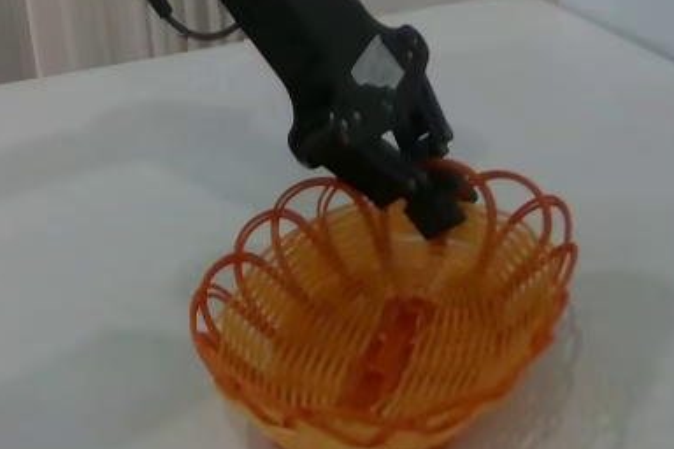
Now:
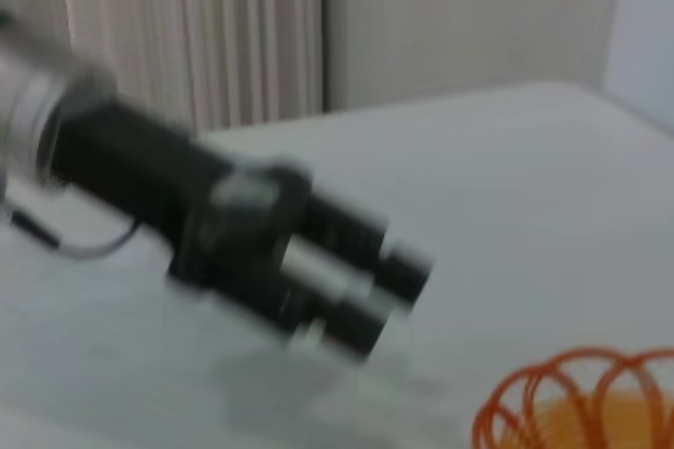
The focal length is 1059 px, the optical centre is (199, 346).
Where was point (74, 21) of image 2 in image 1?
out of view
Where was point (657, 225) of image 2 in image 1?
[619, 120]
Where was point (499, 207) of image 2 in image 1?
[463, 111]
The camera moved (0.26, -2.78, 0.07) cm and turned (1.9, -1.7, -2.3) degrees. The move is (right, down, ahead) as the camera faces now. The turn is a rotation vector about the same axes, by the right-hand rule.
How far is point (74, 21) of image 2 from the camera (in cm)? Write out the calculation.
Match in image 1: out of view, so can't triangulate
Estimated depth ≈ 161.3 cm
